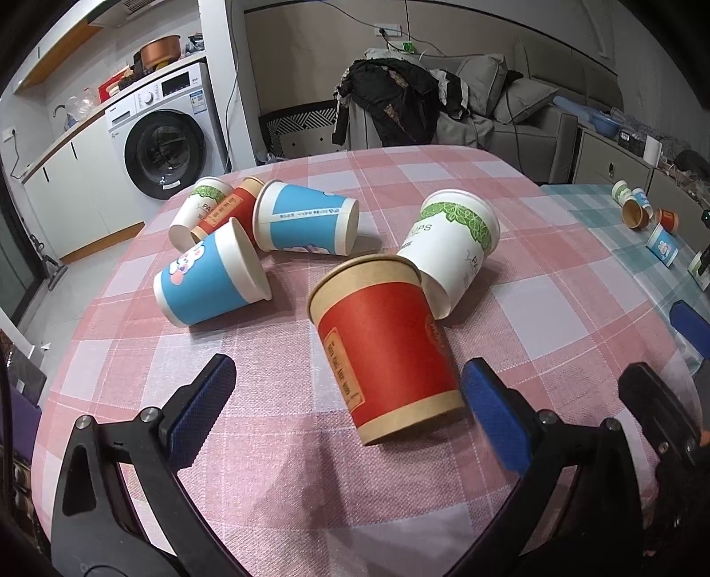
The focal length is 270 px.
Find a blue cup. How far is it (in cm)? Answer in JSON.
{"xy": [299, 219], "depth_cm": 22.7}
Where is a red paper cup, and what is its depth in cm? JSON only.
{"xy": [371, 315], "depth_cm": 12.6}
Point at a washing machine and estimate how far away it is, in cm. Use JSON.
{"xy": [163, 129], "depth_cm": 103.4}
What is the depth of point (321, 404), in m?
0.156
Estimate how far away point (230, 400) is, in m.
0.160
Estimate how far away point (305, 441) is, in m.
0.138
